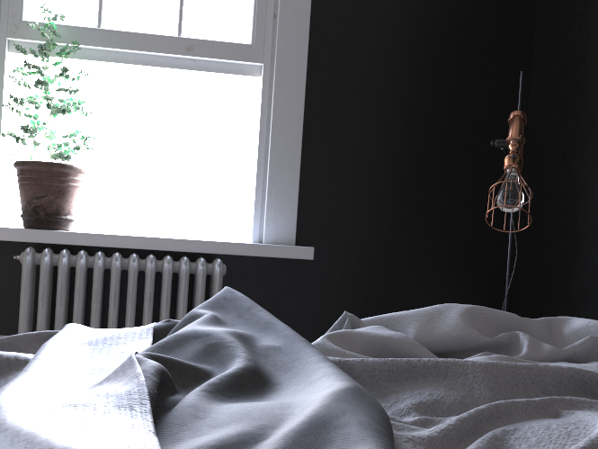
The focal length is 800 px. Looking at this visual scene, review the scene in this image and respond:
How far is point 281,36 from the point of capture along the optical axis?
4.41 metres

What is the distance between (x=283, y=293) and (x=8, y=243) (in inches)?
60.6

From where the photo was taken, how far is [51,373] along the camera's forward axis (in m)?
1.27

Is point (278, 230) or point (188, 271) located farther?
point (278, 230)

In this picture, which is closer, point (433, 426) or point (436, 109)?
point (433, 426)

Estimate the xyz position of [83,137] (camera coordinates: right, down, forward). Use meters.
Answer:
(-1.14, -0.46, 4.20)

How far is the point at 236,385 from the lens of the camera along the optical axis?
3.85 feet

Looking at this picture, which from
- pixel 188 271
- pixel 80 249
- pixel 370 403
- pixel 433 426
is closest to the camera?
pixel 370 403

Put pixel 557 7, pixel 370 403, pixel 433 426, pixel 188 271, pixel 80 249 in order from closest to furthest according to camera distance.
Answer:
pixel 370 403
pixel 433 426
pixel 188 271
pixel 80 249
pixel 557 7

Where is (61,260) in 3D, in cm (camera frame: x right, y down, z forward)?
(-119, 18, 394)

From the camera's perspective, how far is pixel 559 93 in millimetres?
4504

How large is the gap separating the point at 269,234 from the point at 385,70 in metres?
1.19

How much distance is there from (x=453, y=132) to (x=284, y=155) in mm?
1058

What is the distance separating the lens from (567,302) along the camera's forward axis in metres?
4.25

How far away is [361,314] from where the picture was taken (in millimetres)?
4633

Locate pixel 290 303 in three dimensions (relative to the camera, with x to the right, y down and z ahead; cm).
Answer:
(-5, 45, 455)

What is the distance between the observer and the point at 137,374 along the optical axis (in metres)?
1.10

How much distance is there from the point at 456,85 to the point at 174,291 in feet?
6.68

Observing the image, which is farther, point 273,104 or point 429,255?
point 429,255

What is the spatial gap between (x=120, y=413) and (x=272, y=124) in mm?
3537

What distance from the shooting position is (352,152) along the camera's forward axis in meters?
4.63

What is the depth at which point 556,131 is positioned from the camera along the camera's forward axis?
178 inches

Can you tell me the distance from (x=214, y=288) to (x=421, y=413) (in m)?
2.83
